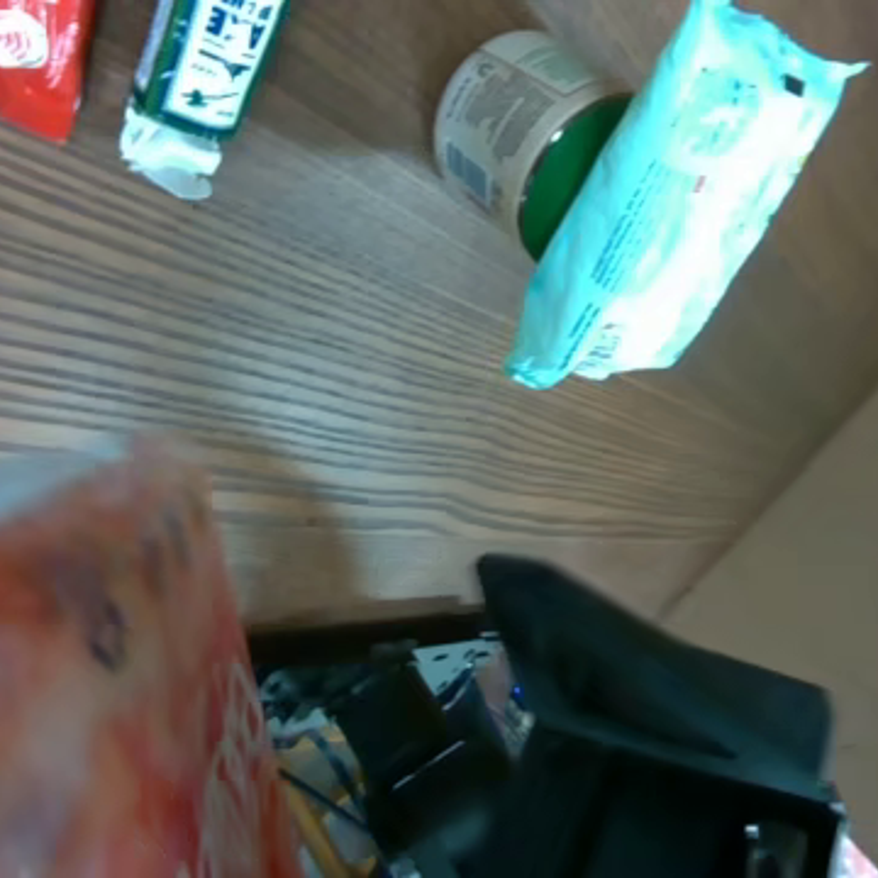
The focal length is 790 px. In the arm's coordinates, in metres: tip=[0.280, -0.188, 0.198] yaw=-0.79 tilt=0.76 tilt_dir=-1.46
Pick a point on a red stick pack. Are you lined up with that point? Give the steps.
Red stick pack: pixel (6, 59)
Going straight down, the gripper lands at: (53, 78)
Error right in the image ≈ -0.008 m
Error up in the image ≈ 0.006 m
Image right, in the arm's axes = (cos(yaw), sin(yaw)) = (cos(-0.79), sin(-0.79)) = (0.704, -0.710)
Image up, in the arm's axes = (-sin(yaw), cos(yaw)) = (0.710, 0.704)
Move = error right * image right + error up * image up = -0.008 * (0.704, -0.710) + 0.006 * (0.710, 0.704) = (-0.001, 0.010) m
New position = tip + move = (0.280, -0.188) + (-0.001, 0.010) = (0.279, -0.178) m
Distance to move = sqrt((-0.001)^2 + 0.010^2) = 0.010 m
Lined up (within 0.02 m)? 0.010 < 0.02, so yes
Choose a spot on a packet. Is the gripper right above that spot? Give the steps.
Packet: pixel (732, 108)
Going straight down, the gripper lands at: (53, 78)
Error right in the image ≈ 0.146 m
Error up in the image ≈ -0.013 m
Image right, in the arm's axes = (cos(yaw), sin(yaw)) = (cos(-0.79), sin(-0.79)) = (0.704, -0.710)
Image up, in the arm's axes = (-sin(yaw), cos(yaw)) = (0.710, 0.704)
Move = error right * image right + error up * image up = 0.146 * (0.704, -0.710) + (-0.013) * (0.710, 0.704) = (0.094, -0.113) m
New position = tip + move = (0.280, -0.188) + (0.094, -0.113) = (0.374, -0.301) m
Distance to move = sqrt(0.094^2 + (-0.113)^2) = 0.147 m
Lined up (within 0.02 m)? 0.147 >= 0.02, so no
